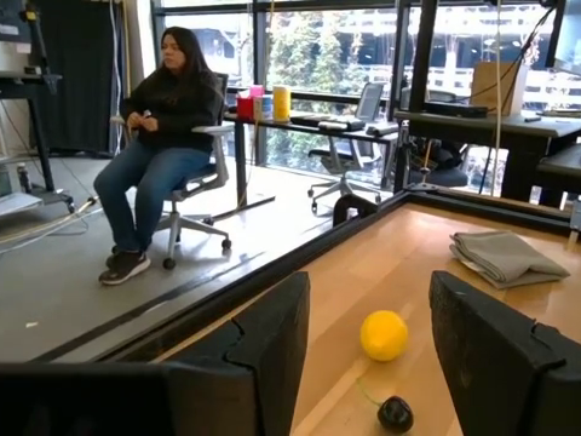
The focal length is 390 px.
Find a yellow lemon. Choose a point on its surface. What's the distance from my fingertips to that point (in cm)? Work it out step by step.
Where the fingertips would meet: at (372, 290), depth ≈ 11.0 cm
Yellow lemon: at (385, 328), depth ≈ 34.9 cm
Ahead = object depth - fingertip depth = 34.9 - 11.0 = 23.9 cm
Right of the fingertips ≈ 3.4 cm
Down from the fingertips ≈ 7.6 cm
Straight-line distance = sqrt(ahead^2 + right^2 + down^2) = sqrt(23.9^2 + 3.4^2 + 7.6^2) = 25.3 cm
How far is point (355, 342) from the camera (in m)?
0.382
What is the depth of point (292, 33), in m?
3.432
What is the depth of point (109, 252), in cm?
228.8
